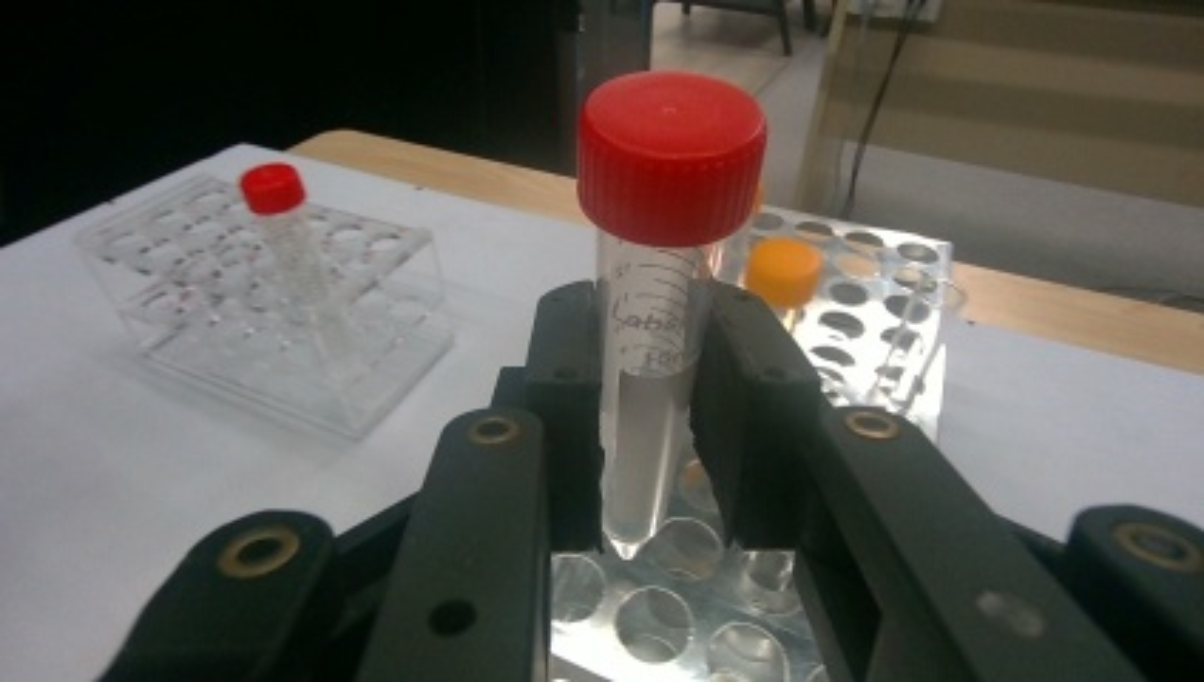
Query: If the gripper picked up the orange cap near (785, 260), would it bring it closer to the camera or farther from the camera to place it at the red cap near (671, 132)?
[A] farther [B] closer
Result: [B]
Query: For grasp planning: is the width of the red cap near (671, 132) more than 4 centimetres?
[A] No [B] Yes
Result: [A]
Query: Move the orange cap near (785, 260), not the camera: which way, horizontally, gets it centred in the image?
[A] left [B] right
Result: [A]
